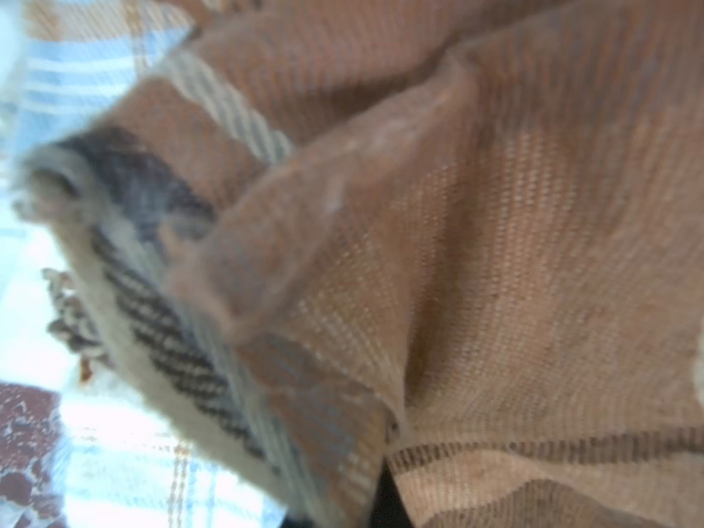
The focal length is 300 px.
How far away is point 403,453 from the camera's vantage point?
111 mm

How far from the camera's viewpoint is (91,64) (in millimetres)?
89

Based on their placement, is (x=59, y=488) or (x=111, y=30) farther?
(x=59, y=488)

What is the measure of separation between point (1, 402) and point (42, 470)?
3.6cm

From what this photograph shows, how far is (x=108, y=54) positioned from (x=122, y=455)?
0.516ft

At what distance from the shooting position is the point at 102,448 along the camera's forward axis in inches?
5.46

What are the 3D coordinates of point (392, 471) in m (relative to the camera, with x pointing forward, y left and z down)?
(0.070, -0.009, 0.045)

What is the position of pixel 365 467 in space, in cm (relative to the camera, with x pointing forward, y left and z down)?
(6.7, -0.3, 4.2)

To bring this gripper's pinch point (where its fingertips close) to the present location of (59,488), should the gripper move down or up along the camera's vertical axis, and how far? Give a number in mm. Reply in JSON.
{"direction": "down", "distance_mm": 51}

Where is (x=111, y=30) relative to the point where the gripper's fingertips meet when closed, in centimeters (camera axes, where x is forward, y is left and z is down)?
(-0.9, 7.1, -11.6)

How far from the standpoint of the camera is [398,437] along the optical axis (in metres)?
0.102

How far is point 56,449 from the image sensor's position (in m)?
0.139

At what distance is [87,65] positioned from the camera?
0.291 ft

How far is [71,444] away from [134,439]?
0.106 ft

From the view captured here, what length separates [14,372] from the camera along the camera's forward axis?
0.442 ft

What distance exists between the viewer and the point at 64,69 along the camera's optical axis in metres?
0.089

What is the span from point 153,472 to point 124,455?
0.016 m

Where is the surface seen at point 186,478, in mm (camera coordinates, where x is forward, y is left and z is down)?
(135, 76, 92)

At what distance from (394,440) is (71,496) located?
0.164 metres

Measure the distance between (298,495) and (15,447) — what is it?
6.79 inches

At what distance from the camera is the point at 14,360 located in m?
0.134
